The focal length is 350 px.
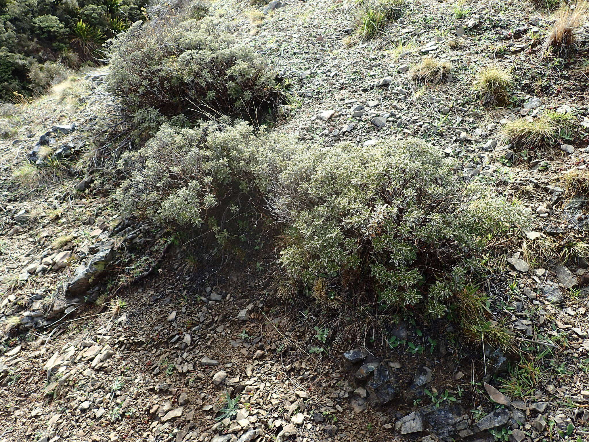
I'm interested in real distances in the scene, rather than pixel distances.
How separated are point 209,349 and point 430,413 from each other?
1751mm

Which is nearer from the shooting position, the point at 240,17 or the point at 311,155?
the point at 311,155

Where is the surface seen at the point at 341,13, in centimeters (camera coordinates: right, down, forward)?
(84, -368, 623)

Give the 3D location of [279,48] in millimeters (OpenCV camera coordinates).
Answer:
(-260, -2918, 5930)

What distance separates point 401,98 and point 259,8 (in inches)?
203

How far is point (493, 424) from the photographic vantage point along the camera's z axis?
6.88ft

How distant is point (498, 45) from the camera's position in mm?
4336

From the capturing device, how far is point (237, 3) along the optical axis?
841 centimetres

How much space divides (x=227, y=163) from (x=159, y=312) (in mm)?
1570

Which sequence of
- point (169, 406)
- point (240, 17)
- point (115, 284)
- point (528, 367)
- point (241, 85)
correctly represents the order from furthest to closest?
point (240, 17) > point (241, 85) > point (115, 284) > point (169, 406) > point (528, 367)

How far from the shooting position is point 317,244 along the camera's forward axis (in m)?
2.45

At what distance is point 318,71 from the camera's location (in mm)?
5168

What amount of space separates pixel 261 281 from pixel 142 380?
4.14 feet

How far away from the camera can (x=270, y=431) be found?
7.73 feet

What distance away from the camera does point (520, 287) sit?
2578 millimetres

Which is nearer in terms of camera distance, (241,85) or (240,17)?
(241,85)

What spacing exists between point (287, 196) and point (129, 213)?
1905 millimetres

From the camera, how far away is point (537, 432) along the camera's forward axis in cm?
204

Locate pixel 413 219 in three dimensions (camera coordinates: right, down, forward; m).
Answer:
(0.78, -0.01, 2.29)

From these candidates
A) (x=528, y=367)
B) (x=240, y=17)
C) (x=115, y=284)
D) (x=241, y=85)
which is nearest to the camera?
(x=528, y=367)

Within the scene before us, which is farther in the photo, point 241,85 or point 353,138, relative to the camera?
point 241,85

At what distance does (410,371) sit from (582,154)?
97.5 inches

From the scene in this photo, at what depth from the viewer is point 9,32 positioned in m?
10.9
